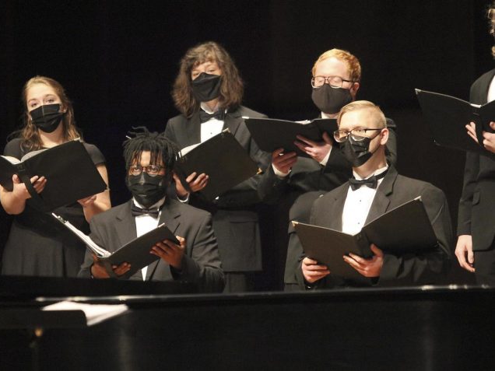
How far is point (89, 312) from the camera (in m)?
6.660
